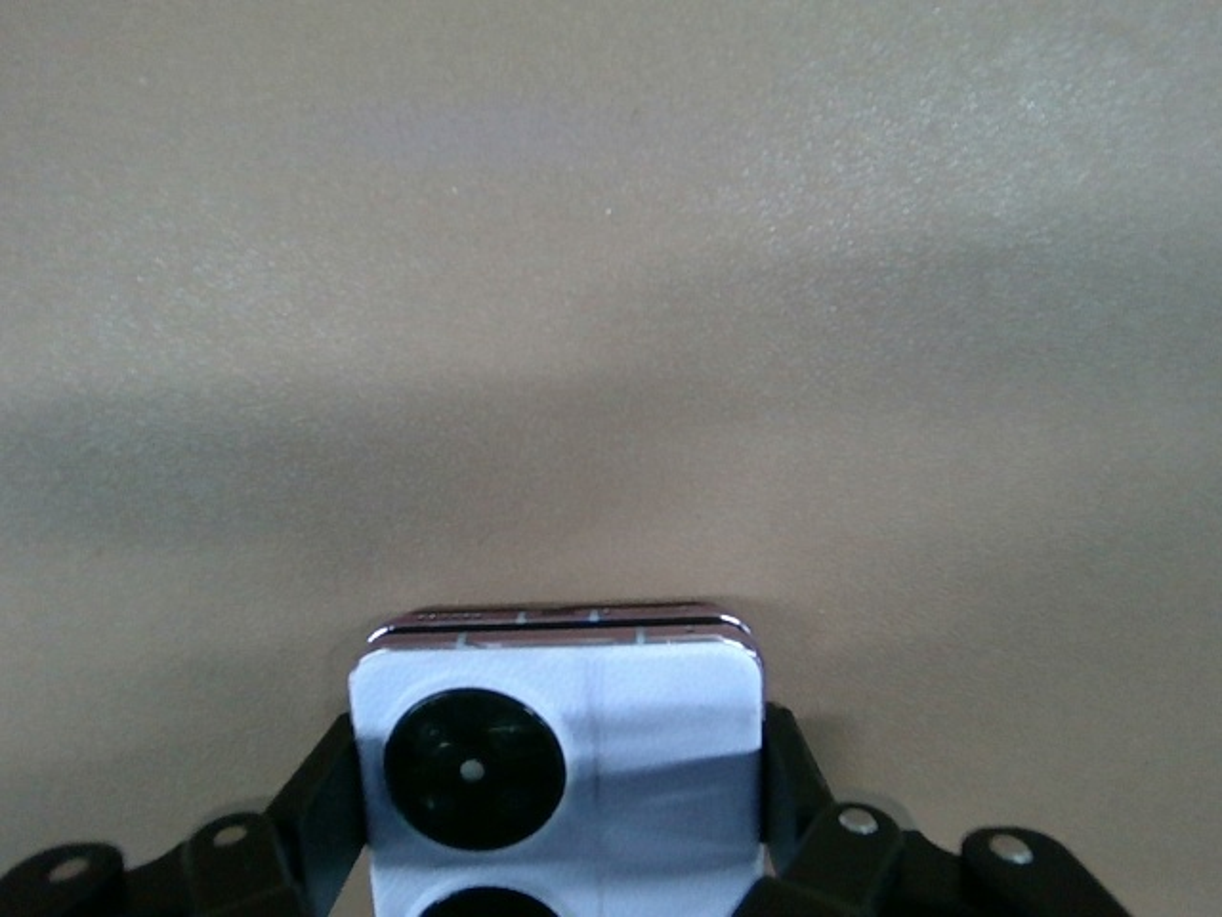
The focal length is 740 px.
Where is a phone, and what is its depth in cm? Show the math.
Position in the image: (562, 753)
Endpoints: (361, 759), (758, 759)
Apparent size = 758 - 361 = 397 px
Real size ≈ 7.2 cm
Distance from the camera = focal length * real size / apparent size = 740 * 7.2 / 397 = 13.4 cm
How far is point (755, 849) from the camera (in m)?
0.14
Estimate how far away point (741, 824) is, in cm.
13.5
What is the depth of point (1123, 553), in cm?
14.4
